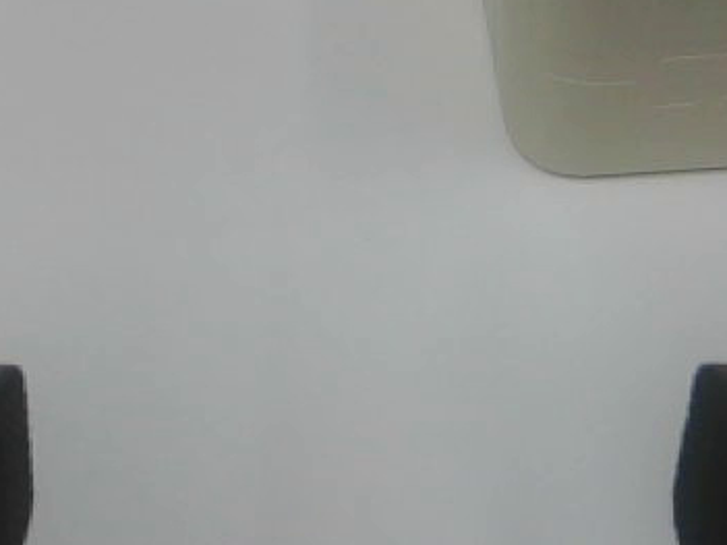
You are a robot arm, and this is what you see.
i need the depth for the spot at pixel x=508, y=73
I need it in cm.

~40.4 centimetres

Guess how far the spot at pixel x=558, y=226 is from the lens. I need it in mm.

~409 millimetres

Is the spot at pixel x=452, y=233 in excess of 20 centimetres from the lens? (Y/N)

Y

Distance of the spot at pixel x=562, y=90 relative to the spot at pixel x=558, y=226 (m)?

~0.057 metres

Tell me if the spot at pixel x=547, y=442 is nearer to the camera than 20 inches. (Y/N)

Y

